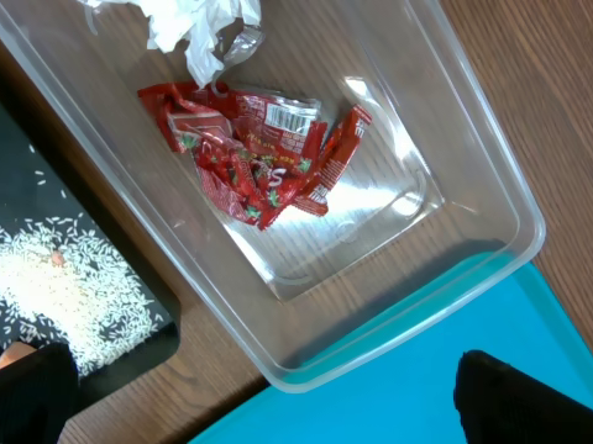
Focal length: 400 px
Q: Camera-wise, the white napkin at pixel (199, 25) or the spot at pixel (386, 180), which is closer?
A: the white napkin at pixel (199, 25)
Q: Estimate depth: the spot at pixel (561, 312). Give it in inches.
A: about 14.1 inches
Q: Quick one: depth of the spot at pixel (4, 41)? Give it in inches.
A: about 7.1 inches
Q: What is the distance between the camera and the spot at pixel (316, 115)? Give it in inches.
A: about 11.3 inches
